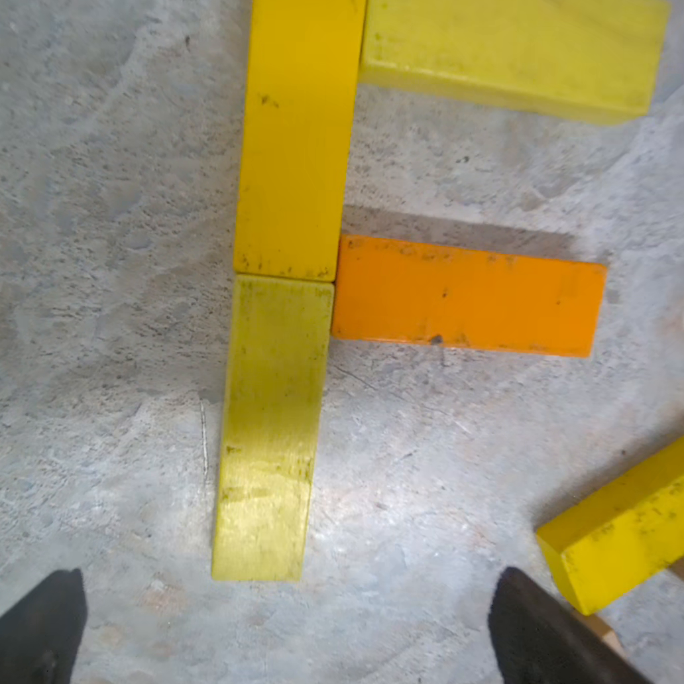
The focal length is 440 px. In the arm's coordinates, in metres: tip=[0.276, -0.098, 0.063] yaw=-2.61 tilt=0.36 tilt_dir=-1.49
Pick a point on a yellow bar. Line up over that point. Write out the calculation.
Yellow bar: pixel (276, 368)
Spot straight below the gripper: (266, 494)
Gap right in the picture ≈ 0.003 m
Gap up in the picture ≈ 0.035 m
Picture right, in the arm's axes = (cos(yaw), sin(yaw)) = (cos(-2.61), sin(-2.61)) = (-0.862, -0.507)
Picture up, in the arm's axes = (-sin(yaw), cos(yaw)) = (0.507, -0.862)
Move = gap right · picture right + gap up · picture up = 0.003 · (-0.862, -0.507) + 0.035 · (0.507, -0.862) = (0.015, -0.032) m
Target = tip + move = (0.276, -0.098) + (0.015, -0.032) = (0.291, -0.130) m
Distance to move = √(0.015² + (-0.032)²) = 0.035 m
Lined up before the move (within 0.02 m)? 0.035 ≥ 0.02, so no
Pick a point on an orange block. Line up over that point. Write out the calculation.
Orange block: pixel (421, 293)
Spot straight below the gripper: (266, 494)
Gap right in the picture ≈ 0.046 m
Gap up in the picture ≈ 0.055 m
Picture right, in the arm's axes = (cos(yaw), sin(yaw)) = (cos(-2.61), sin(-2.61)) = (-0.862, -0.507)
Picture up, in the arm's axes = (-sin(yaw), cos(yaw)) = (0.507, -0.862)
Move = gap right · picture right + gap up · picture up = 0.046 · (-0.862, -0.507) + 0.055 · (0.507, -0.862) = (-0.012, -0.071) m
Target = tip + move = (0.276, -0.098) + (-0.012, -0.071) = (0.264, -0.169) m
Distance to move = √((-0.012)² + (-0.071)²) = 0.072 m
Lined up before the move (within 0.02 m)? 0.072 ≥ 0.02, so no
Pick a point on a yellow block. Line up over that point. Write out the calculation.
Yellow block: pixel (484, 32)
Spot straight below the gripper: (266, 494)
Gap right in the picture ≈ 0.059 m
Gap up in the picture ≈ 0.121 m
Picture right, in the arm's axes = (cos(yaw), sin(yaw)) = (cos(-2.61), sin(-2.61)) = (-0.862, -0.507)
Picture up, in the arm's axes = (-sin(yaw), cos(yaw)) = (0.507, -0.862)
Move = gap right · picture right + gap up · picture up = 0.059 · (-0.862, -0.507) + 0.121 · (0.507, -0.862) = (0.010, -0.134) m
Target = tip + move = (0.276, -0.098) + (0.010, -0.134) = (0.286, -0.232) m
Distance to move = √(0.010² + (-0.134)²) = 0.134 m
Lined up before the move (within 0.02 m)? 0.134 ≥ 0.02, so no
